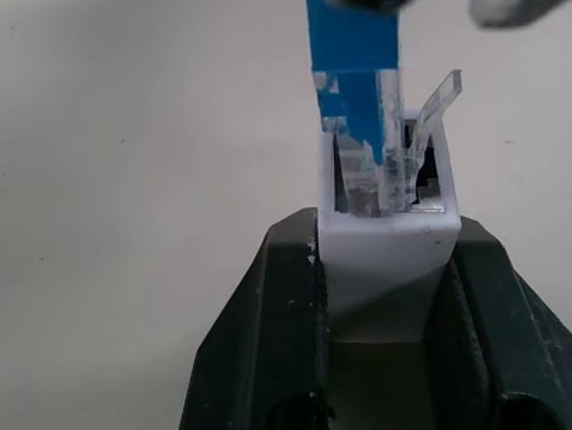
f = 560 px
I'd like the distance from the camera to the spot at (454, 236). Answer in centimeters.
The camera is 7.0 cm from the spot at (454, 236).
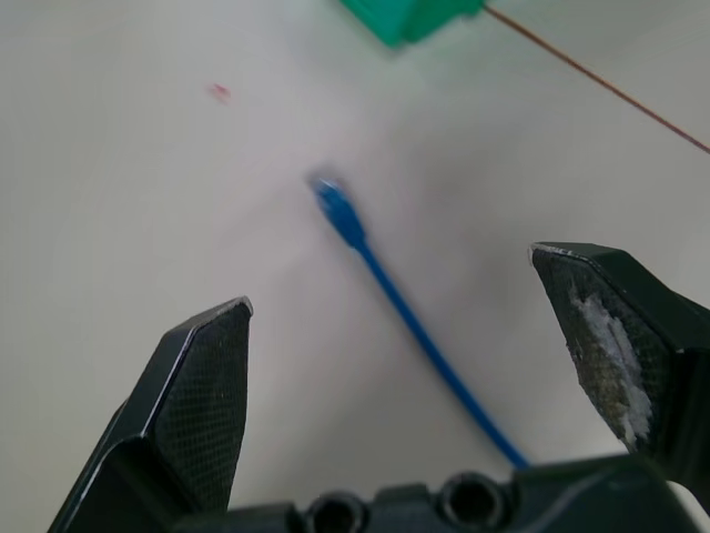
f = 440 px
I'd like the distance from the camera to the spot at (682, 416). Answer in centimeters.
The camera is 6.0 cm from the spot at (682, 416).
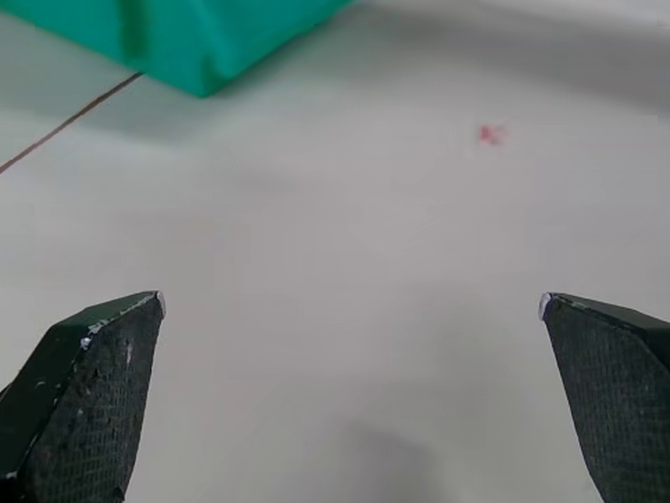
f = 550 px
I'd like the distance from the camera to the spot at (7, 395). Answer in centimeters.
The camera is 6.1 cm from the spot at (7, 395).
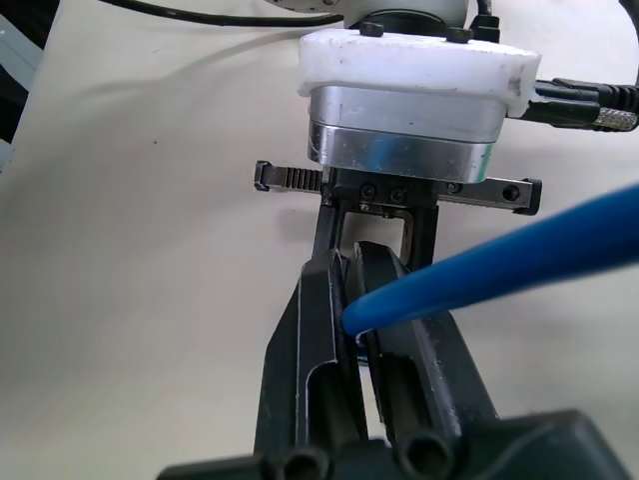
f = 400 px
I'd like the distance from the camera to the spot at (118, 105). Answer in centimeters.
The camera is 21.8 cm from the spot at (118, 105).
